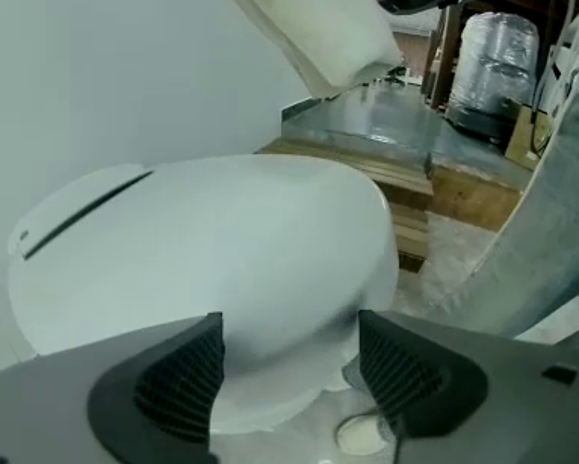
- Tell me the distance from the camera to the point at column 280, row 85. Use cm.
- about 126.2 centimeters
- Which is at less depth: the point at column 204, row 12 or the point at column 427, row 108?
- the point at column 204, row 12
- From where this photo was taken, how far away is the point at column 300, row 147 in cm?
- about 135.2 centimeters
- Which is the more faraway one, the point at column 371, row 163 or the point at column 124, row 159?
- the point at column 371, row 163
